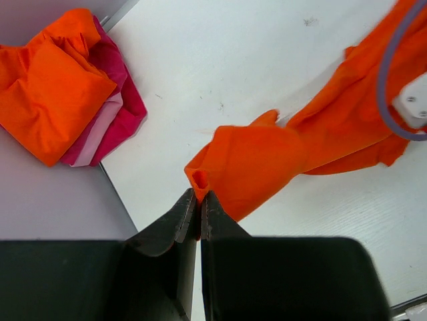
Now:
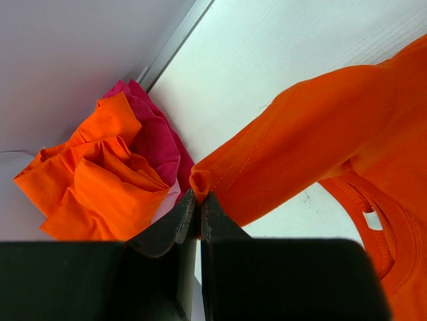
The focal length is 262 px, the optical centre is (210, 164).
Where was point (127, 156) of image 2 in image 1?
[85, 53]
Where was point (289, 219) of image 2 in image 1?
[207, 126]
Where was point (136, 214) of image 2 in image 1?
[84, 97]
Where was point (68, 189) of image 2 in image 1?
[18, 80]
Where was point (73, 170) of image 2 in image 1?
[26, 66]
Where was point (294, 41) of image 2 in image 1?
out of view
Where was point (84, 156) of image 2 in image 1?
[49, 38]
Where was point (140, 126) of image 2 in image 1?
[99, 38]
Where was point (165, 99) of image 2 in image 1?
[119, 38]
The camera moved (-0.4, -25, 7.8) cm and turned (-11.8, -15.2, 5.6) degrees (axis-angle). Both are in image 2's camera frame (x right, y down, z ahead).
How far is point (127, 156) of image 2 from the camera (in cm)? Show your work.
Match in image 1: (85, 53)
Lens distortion: small
With the camera's turn undone = (85, 53) rotated by (11.8, 15.2, -5.6) degrees = (141, 7)
Shift in y = 7 - 156 = -149 px
Pixels from centre = 7 - 164 = -157 px
Depth = (focal length × move down - pixels from centre × move ahead) / shift = (262 × (-25) - (-157) × 7.8) / (-149) = (-6550 - (-1224.6)) / (-149) = -5325.4 / (-149) = 35.7 cm
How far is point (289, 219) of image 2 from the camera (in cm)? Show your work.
Match in image 1: (207, 126)
Lens distortion: small
With the camera's turn undone = (207, 126) rotated by (11.8, 15.2, -5.6) degrees = (273, 63)
Shift in y = 63 - 219 = -156 px
Pixels from centre = 63 - 164 = -101 px
Depth = (focal length × move down - pixels from centre × move ahead) / shift = (262 × (-25) - (-101) × 7.8) / (-156) = (-6550 - (-787.8)) / (-156) = -5762.2 / (-156) = 36.9 cm
